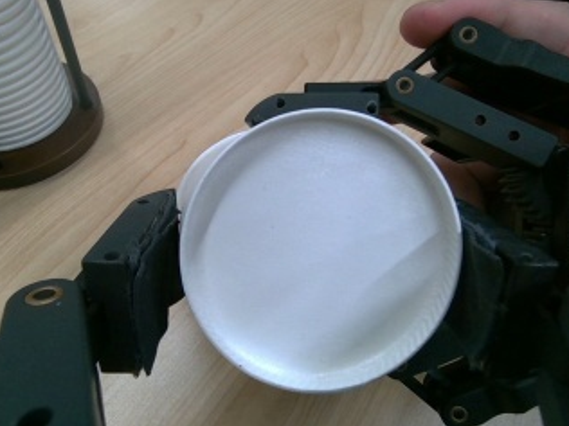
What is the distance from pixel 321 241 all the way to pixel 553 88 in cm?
8.1

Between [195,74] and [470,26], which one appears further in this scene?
[195,74]

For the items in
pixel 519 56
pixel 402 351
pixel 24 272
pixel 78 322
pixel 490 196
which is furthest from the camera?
pixel 24 272

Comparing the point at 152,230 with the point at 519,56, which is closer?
the point at 152,230

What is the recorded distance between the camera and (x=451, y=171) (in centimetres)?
14.1

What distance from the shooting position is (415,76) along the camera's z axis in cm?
11.2

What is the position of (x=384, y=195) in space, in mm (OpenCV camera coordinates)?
(22, -4, 87)

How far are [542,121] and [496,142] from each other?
27 millimetres

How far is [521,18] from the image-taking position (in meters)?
0.121

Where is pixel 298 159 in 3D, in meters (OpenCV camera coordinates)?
(0.003, -0.012, 0.087)

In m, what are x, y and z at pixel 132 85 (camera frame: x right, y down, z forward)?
(-0.107, -0.090, 0.266)

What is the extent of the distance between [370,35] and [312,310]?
32.3cm

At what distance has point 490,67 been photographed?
11.3 centimetres

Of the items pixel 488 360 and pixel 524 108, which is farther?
pixel 524 108

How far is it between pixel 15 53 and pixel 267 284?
17.8cm

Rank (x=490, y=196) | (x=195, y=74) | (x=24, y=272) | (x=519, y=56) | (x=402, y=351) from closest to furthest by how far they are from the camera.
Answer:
(x=402, y=351) → (x=519, y=56) → (x=490, y=196) → (x=24, y=272) → (x=195, y=74)

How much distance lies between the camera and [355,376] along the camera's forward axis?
0.081 m

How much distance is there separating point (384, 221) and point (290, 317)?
29mm

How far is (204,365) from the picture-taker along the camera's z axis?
0.169 meters

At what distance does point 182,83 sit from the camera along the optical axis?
0.903ft

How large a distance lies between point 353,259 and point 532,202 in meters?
0.064

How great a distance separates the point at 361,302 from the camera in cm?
8.6

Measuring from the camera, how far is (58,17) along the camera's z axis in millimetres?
187
